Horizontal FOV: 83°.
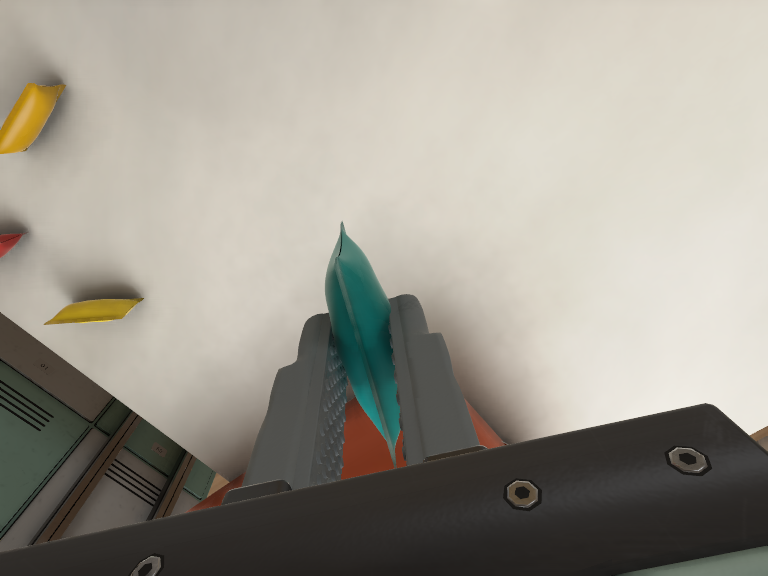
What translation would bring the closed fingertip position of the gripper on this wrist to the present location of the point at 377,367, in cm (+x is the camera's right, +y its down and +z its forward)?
(0.4, 1.0, -2.0)

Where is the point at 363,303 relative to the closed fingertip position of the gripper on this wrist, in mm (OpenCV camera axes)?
(0, -10, -28)

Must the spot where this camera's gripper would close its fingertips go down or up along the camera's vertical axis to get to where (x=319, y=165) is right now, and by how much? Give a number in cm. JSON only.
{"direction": "up", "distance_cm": 12.6}

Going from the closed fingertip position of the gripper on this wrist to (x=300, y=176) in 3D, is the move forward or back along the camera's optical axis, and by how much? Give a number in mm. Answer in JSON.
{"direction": "forward", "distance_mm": 245}

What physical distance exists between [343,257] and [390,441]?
6.2 centimetres

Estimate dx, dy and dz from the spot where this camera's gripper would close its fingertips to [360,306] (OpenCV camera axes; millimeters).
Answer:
(-1, -9, -28)

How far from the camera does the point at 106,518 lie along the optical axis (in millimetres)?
728

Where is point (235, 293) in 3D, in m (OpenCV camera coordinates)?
(-0.151, 0.006, 0.441)

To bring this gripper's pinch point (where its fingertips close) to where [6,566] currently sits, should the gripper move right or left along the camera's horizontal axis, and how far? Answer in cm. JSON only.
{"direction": "left", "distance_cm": 4.9}

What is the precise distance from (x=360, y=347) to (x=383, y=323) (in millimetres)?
14

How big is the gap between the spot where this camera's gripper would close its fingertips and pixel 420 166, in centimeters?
27.9

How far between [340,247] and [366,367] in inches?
1.71

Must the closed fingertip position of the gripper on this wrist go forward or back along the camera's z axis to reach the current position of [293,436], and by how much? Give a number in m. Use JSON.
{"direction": "back", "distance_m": 0.058}

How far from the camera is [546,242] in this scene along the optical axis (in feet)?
1.42

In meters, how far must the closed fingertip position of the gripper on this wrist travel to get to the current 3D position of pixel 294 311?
0.31

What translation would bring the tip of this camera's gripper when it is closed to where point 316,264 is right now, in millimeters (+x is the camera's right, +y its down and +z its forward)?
(-61, -38, 280)

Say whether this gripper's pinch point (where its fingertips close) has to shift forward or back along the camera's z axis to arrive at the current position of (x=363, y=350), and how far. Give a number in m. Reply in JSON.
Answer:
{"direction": "back", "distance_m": 0.027}

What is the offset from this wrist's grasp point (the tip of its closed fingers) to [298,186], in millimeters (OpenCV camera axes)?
(-73, -108, 249)

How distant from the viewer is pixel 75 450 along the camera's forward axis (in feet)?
2.48

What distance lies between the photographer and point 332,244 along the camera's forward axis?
425 mm
